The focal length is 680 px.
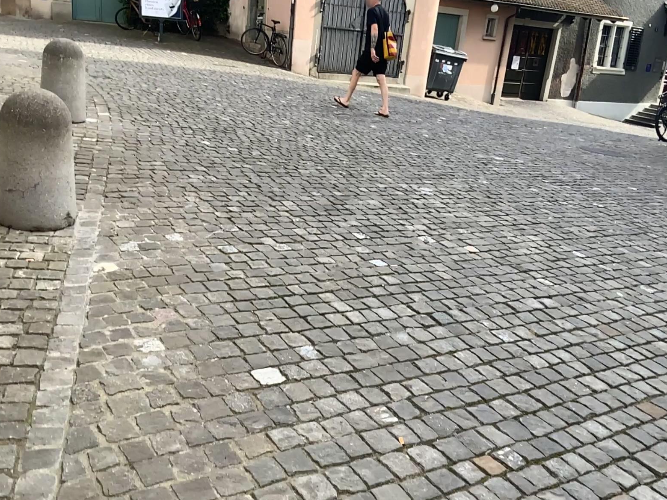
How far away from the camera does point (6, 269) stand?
3047mm

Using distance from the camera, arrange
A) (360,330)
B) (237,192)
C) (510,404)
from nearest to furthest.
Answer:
(510,404)
(360,330)
(237,192)

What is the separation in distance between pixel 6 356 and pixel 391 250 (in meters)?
2.35

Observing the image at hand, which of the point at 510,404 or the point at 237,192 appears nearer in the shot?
the point at 510,404

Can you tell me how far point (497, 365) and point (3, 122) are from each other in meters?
2.67

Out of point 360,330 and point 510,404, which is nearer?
point 510,404

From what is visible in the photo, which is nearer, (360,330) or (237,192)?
(360,330)

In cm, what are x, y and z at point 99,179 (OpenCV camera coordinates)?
(-158, -47, 462)

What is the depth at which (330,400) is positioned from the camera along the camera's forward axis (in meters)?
2.42

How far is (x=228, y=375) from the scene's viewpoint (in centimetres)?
247

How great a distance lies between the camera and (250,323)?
2887mm

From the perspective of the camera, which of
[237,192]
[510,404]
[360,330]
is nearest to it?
[510,404]

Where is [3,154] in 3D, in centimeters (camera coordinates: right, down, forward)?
(-165, -48, 343)

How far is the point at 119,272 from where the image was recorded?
3.19 metres

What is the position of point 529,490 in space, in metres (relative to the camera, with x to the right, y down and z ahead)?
(0.61, 0.75, 2.12)

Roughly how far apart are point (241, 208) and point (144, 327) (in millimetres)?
1838

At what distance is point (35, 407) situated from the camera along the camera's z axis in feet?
6.98

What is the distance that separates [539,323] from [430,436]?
134cm

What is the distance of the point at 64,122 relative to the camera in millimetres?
3496

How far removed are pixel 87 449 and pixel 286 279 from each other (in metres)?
1.60

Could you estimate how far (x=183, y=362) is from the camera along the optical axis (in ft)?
8.20

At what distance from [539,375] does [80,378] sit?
1.82 m

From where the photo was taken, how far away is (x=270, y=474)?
198cm
